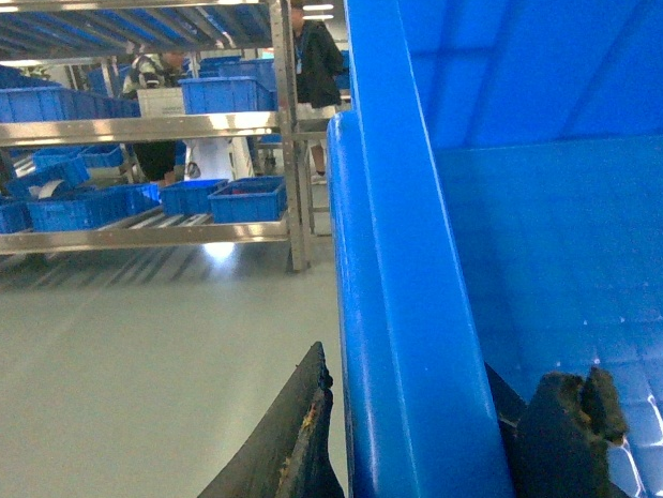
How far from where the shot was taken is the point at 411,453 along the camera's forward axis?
0.215ft

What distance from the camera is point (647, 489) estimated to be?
0.621 ft

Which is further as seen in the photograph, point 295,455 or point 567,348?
point 567,348

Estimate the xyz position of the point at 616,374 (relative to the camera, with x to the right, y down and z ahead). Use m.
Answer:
(0.148, 0.065, 0.218)

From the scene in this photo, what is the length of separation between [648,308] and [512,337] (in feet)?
0.262

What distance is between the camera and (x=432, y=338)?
74 mm

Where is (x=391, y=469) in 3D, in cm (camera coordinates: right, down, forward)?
(0.9, 3.4, 6.6)

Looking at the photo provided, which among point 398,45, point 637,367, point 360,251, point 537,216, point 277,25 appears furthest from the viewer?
point 277,25

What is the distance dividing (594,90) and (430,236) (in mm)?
222

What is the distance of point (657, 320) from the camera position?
232mm

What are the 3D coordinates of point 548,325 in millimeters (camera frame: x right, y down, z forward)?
(121, 42, 235)

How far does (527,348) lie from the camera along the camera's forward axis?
0.229 metres

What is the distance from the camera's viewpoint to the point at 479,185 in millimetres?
280

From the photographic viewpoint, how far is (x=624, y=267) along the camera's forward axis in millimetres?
247

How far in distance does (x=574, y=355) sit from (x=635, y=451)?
0.050m

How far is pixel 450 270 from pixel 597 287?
21.0cm

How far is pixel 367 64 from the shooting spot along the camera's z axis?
10.9 centimetres

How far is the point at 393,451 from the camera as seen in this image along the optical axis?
0.220 feet

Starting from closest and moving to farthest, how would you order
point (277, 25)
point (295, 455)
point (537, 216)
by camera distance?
1. point (295, 455)
2. point (537, 216)
3. point (277, 25)

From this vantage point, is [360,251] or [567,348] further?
[567,348]

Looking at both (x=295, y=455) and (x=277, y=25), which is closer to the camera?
(x=295, y=455)

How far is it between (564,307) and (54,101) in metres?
2.075

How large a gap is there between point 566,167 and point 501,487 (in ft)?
0.883
